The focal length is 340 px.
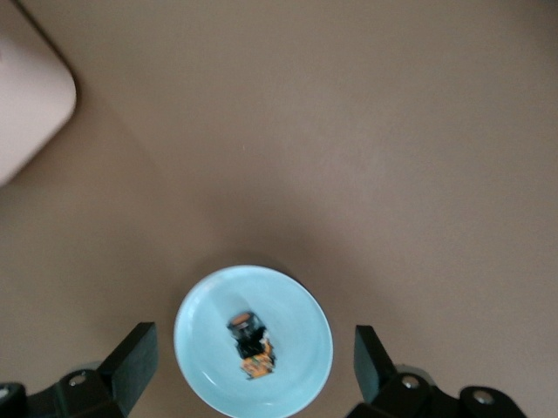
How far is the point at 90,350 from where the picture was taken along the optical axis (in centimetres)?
43.5

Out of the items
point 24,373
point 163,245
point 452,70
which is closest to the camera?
point 452,70

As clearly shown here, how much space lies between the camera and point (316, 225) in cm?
38.8

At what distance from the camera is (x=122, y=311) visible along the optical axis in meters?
0.43

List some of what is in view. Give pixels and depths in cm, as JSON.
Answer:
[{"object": "plate", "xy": [300, 322], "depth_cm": 39.3}, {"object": "switch", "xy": [254, 346], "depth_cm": 37.6}]

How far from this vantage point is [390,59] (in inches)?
14.46

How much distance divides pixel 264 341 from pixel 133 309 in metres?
0.17

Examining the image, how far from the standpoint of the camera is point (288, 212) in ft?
1.28

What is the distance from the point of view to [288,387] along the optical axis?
0.40 meters

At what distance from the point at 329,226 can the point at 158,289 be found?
22.5cm

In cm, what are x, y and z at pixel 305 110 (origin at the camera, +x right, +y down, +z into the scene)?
(2.8, -11.4, 38.2)

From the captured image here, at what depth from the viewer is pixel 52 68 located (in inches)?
14.52

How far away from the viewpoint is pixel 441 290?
375 mm

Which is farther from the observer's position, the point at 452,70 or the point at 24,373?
the point at 24,373

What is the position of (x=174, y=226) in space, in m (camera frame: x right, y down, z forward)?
(-0.130, 0.020, 0.411)

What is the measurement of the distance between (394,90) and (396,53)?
1.56 inches

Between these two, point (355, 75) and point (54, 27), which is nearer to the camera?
point (355, 75)

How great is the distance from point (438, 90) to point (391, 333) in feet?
0.91
